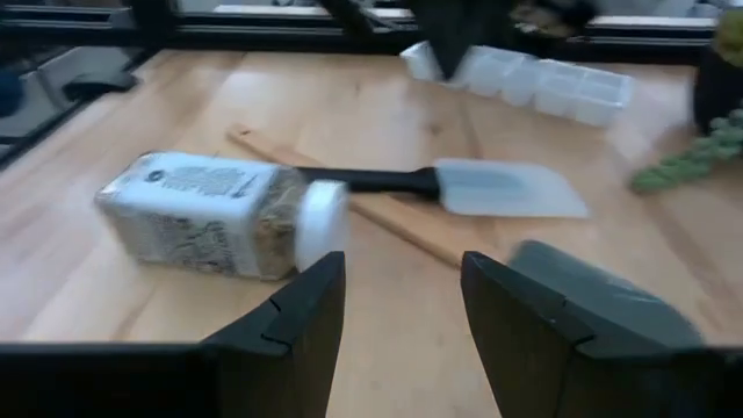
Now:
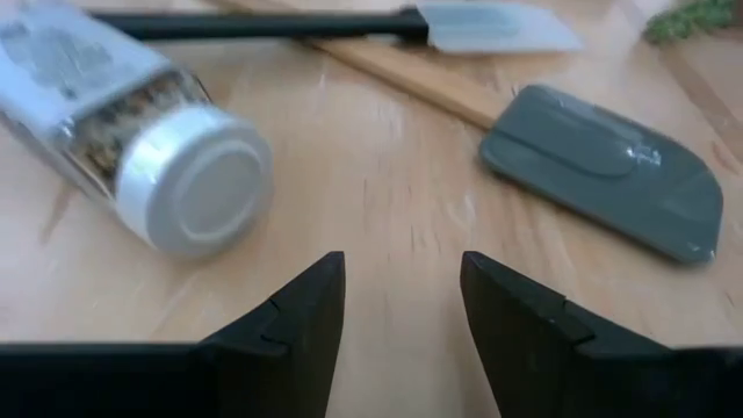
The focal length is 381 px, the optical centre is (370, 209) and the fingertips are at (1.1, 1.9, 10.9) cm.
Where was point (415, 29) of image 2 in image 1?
[428, 190]
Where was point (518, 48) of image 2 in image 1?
[528, 213]
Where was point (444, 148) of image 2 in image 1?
[443, 293]
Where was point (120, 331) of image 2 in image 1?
out of view
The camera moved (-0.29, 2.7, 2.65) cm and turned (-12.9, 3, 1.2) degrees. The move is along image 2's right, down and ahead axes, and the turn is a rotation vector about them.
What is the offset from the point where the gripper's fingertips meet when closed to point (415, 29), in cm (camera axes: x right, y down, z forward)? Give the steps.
In image 1: (428, 190)
Lens distortion: small
With the camera's turn undone = (428, 190) rotated by (12.9, -3, -1.2) degrees = (408, 101)
Disparity in y = 101 - 29 = 72 px
Pixels from centre = 101 - 209 = -108 px
Depth = (focal length * move down - pixels from centre * move ahead) / disparity = (381 * 2.7 - (-108) * 2.65) / 72 = (1028.7 - (-286.2)) / 72 = 1314.9 / 72 = 18.3 cm
Right of the camera = (x - centre x) * depth / focal length = (415 - 370) * 18.3 / 381 = 2.2 cm
Down from the camera = (y - centre y) * depth / focal length = (29 - 209) * 18.3 / 381 = -8.6 cm
Offset = (right, down, depth) - fingertips = (2.2, -8.6, 18.3) - (1.1, 1.9, 10.9) = (1.1, -10.5, 7.4) cm
Between the fingers? no
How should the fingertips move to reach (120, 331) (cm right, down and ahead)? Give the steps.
In image 1: out of view, so can't triangulate
Depth by eye: about 10.7 cm
Right of the camera = (x - centre x) * depth / focal length = (120 - 370) * 10.7 / 381 = -7.0 cm
Down from the camera = (y - centre y) * depth / focal length = (331 - 209) * 10.7 / 381 = 3.4 cm
Offset = (right, down, depth) - fingertips = (-7.0, 3.4, 10.7) - (1.1, 1.9, 10.9) = (-8.1, 1.5, -0.2) cm
Between the fingers? no
